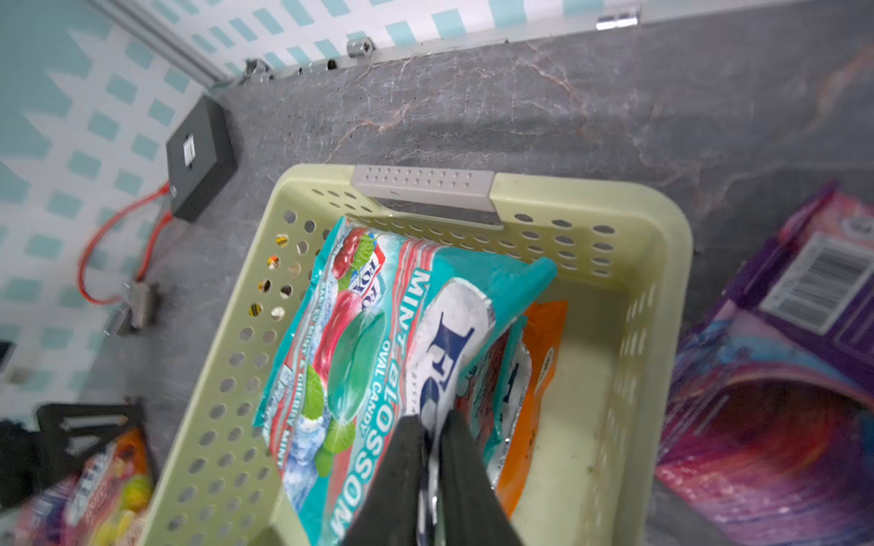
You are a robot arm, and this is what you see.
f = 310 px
- How far is the fingertip position from the orange packet at [551, 340]?
(A) 6.6 cm (B) 10.0 cm (C) 4.4 cm
- (B)
- Check: the teal mint bag at [349, 340] lies to the left of the end effector?
(A) Yes (B) No
- (A)
- How far does the hand need to go straight ahead to be even with the teal mint bag at [349, 340]?
(A) 2.9 cm (B) 4.9 cm
- (B)
